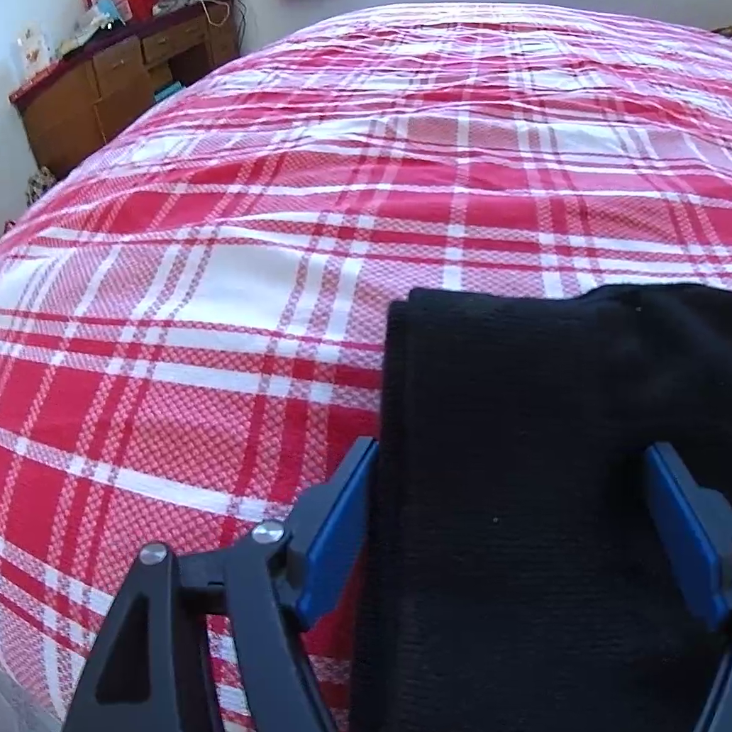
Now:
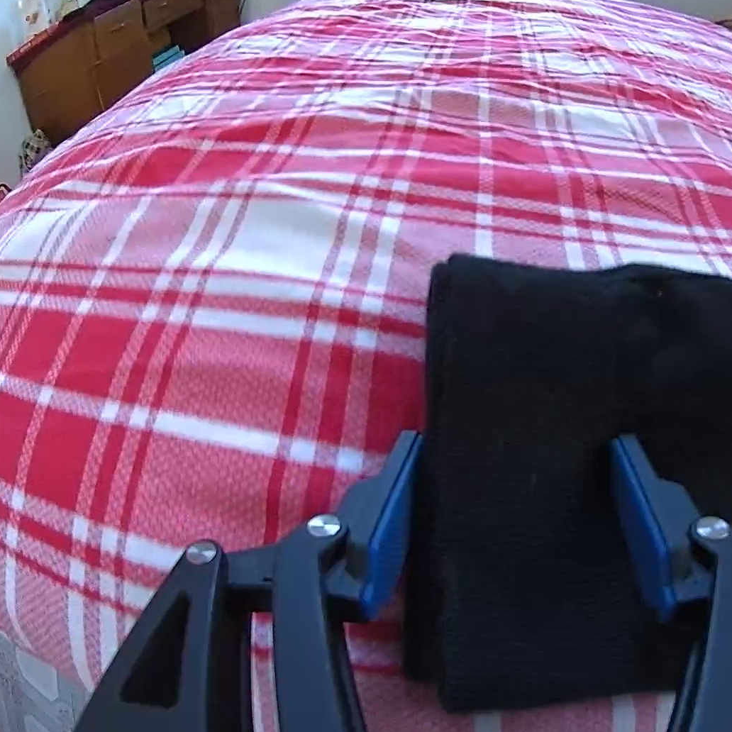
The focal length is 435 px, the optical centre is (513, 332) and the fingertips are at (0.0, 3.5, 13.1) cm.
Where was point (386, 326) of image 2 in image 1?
[343, 375]
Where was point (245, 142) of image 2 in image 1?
[218, 183]
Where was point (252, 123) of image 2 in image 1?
[227, 162]
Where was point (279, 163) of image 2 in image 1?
[248, 204]
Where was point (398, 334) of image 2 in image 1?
[355, 382]
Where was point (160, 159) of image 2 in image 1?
[136, 204]
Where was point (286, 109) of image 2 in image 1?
[262, 147]
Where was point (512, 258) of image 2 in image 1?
[480, 291]
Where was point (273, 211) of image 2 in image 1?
[235, 256]
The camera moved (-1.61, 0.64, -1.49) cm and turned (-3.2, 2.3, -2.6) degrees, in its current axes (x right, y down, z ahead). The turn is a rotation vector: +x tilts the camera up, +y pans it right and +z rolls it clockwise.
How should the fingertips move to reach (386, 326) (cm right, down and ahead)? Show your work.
Match in image 1: (343, 375)
Lens distortion: too large to triangulate
Estimated depth ≈ 13.7 cm
Right of the camera = (x - centre x) × depth / focal length = (386 - 513) × 13.7 / 435 = -4.0 cm
Down from the camera = (y - centre y) × depth / focal length = (326 - 332) × 13.7 / 435 = -0.2 cm
From the fingertips = (right, down, depth) - fingertips = (-4.0, -0.2, 13.7) - (0.0, 3.5, 13.1) = (-4.0, -3.7, 0.6) cm
Would the fingertips close on that exact spot? no
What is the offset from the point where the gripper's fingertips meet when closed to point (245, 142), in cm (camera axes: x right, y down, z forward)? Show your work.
Match in image 1: (218, 183)
Lens distortion: too large to triangulate
Estimated depth ≈ 19.2 cm
Right of the camera ≈ -14.9 cm
Down from the camera ≈ -10.7 cm
From the fingertips = (right, down, depth) - fingertips = (-14.9, -10.7, 19.2) - (0.0, 3.5, 13.1) = (-14.9, -14.2, 6.1) cm
Would the fingertips close on that exact spot? no
